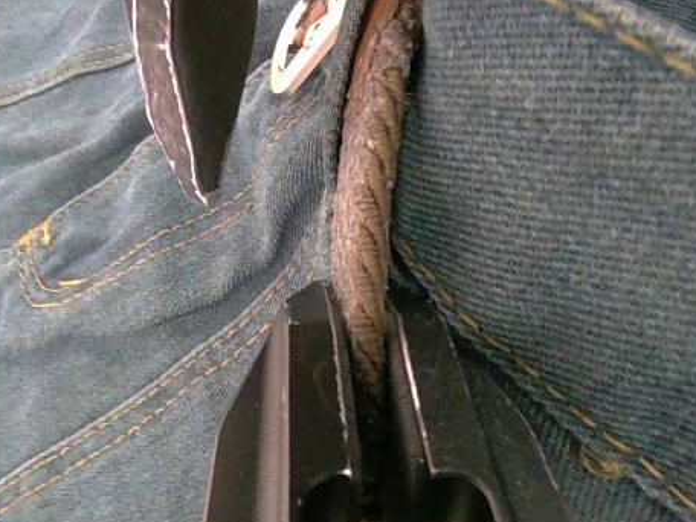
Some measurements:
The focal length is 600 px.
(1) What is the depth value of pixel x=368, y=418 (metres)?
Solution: 0.076 m.
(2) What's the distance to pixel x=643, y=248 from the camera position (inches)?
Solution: I'd estimate 2.7 in.
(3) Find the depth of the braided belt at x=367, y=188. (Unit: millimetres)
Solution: Roughly 80 mm.
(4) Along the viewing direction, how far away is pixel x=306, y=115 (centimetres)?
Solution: About 14.8 cm from the camera.
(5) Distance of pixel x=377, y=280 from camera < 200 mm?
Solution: Yes.
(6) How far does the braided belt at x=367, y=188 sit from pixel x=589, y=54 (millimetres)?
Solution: roughly 30 mm
